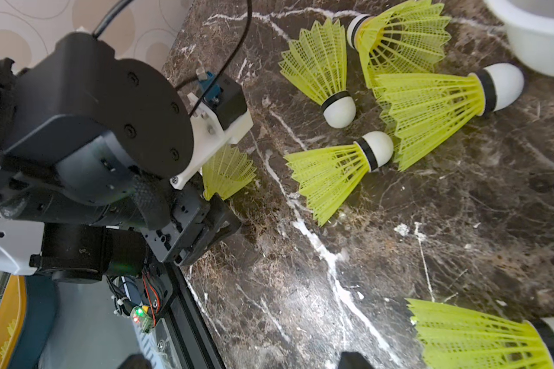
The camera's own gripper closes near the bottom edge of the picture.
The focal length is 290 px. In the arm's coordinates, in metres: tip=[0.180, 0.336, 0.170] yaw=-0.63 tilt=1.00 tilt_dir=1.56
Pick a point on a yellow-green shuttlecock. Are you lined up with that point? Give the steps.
Yellow-green shuttlecock: pixel (328, 170)
Spot straight below the gripper: (395, 331)
Offset right in the picture ≈ -0.021 m
Offset up in the picture ≈ 0.108 m
Picture right, in the arm's axes = (cos(yaw), sin(yaw)) = (cos(-0.63), sin(-0.63)) = (0.808, -0.589)
Picture up, in the arm's axes = (-sin(yaw), cos(yaw)) = (0.589, 0.808)
Move = offset right × picture right + offset up × picture up = -0.021 × (0.808, -0.589) + 0.108 × (0.589, 0.808) = (0.047, 0.100) m
Target = tip + move = (0.180, 0.336) + (0.047, 0.100) = (0.227, 0.436) m
Distance to move = √(0.047² + 0.100²) = 0.110 m
Lined up (within 0.02 m)? 0.110 ≥ 0.02, so no
